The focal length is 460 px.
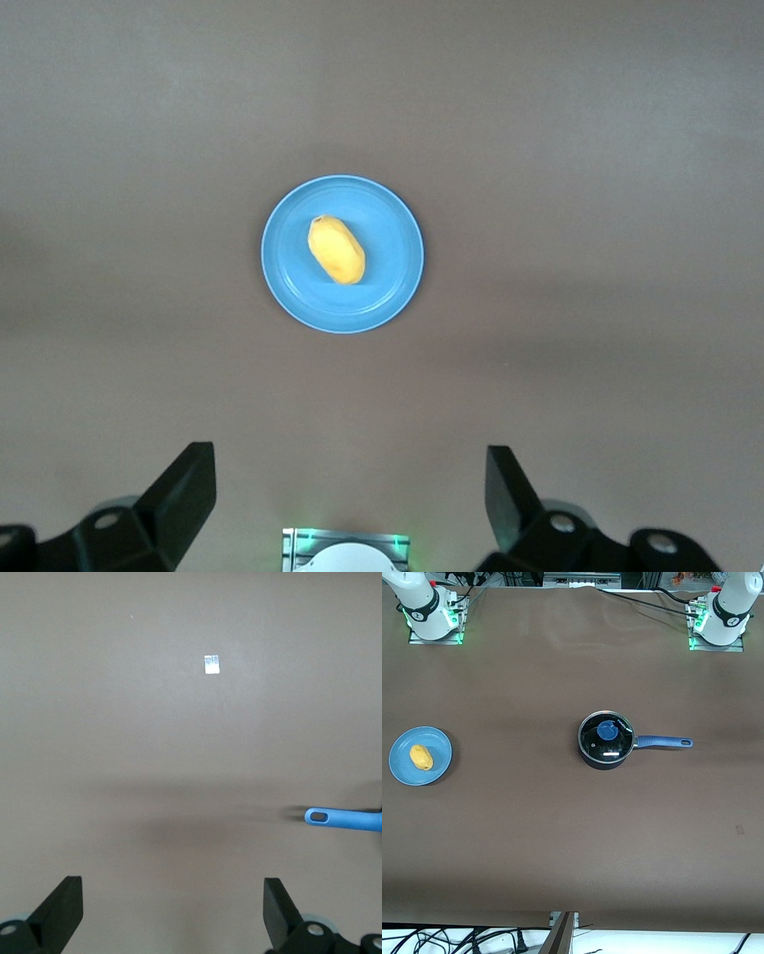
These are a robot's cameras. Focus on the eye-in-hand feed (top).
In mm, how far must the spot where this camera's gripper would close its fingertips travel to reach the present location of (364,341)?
443

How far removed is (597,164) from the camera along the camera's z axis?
553 millimetres

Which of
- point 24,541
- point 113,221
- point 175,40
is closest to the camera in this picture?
point 24,541

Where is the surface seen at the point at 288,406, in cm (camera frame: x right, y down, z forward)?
(-13.0, 16.1, 63.0)

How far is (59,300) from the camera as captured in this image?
598mm

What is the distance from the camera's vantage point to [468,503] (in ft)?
2.164

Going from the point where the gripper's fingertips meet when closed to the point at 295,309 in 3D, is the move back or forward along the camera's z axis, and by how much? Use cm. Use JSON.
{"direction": "forward", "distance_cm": 42.2}

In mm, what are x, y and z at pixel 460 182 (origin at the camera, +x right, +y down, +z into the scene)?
(91, -128, 562)

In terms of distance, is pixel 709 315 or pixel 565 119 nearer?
pixel 565 119

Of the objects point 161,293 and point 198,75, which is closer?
point 198,75

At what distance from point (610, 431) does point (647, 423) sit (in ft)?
0.166

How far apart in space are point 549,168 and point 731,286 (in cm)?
28.1

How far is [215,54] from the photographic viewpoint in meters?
0.526

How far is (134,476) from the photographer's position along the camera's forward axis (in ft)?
2.160

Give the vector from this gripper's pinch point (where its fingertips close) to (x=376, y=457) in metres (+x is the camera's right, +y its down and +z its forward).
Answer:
(-0.001, 0.177, 0.480)

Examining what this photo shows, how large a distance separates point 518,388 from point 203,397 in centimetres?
42.8

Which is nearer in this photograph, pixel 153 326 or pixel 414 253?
pixel 414 253

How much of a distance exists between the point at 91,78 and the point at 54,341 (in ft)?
1.120

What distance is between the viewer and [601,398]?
2.030 ft

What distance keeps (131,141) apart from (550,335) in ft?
1.884

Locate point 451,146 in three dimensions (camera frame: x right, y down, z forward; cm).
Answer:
(8.0, -17.0, 55.2)

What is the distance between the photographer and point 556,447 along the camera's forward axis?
2.084 ft

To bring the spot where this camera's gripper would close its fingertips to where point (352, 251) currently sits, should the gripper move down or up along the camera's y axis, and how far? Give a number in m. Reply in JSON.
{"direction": "up", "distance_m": 0.101}

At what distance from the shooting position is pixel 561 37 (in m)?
0.522

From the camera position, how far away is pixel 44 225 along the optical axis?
1.883 feet

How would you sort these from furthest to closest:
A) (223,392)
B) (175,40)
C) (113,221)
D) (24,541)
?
1. (223,392)
2. (113,221)
3. (175,40)
4. (24,541)

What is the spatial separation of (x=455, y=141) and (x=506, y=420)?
375 millimetres
